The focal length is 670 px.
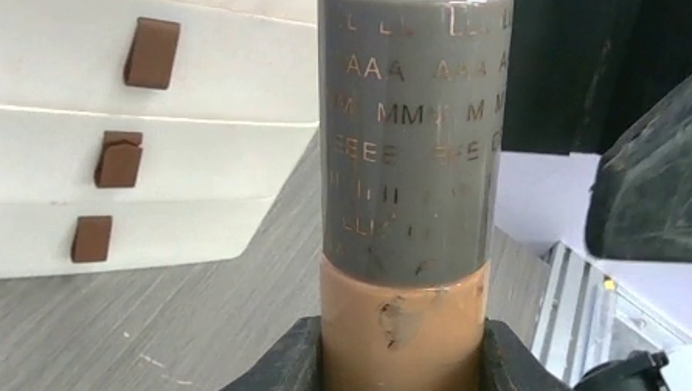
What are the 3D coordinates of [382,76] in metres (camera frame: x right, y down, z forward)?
(0.005, -0.017, 0.097)

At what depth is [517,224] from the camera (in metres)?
0.786

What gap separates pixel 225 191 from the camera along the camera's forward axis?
18.43 inches

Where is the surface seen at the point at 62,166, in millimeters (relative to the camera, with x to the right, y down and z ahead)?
(-155, -15, 388)

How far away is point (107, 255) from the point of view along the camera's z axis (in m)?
0.470

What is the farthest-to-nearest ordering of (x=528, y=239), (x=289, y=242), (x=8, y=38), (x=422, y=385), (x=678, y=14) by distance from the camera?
(x=528, y=239) → (x=289, y=242) → (x=8, y=38) → (x=678, y=14) → (x=422, y=385)

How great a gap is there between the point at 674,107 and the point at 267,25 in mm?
298

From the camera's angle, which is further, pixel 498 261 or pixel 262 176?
pixel 498 261

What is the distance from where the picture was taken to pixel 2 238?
0.416 meters

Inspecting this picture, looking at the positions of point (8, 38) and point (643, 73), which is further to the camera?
point (8, 38)

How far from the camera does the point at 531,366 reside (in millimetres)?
104

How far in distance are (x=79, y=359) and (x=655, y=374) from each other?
38.1 centimetres

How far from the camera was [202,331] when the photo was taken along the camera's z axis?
486mm

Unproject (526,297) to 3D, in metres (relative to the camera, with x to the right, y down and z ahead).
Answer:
(0.192, 0.108, 0.689)

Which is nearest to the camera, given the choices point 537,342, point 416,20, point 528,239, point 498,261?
point 416,20

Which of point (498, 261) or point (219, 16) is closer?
point (219, 16)

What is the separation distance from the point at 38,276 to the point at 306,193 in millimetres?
251

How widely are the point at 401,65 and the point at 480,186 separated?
0.081ft

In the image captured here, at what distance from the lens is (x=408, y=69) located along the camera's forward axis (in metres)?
0.096

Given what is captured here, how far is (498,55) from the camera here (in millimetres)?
101

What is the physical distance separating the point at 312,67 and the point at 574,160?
42.2 centimetres

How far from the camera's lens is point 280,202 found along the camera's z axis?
2.013ft

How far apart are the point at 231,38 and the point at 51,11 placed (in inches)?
3.38
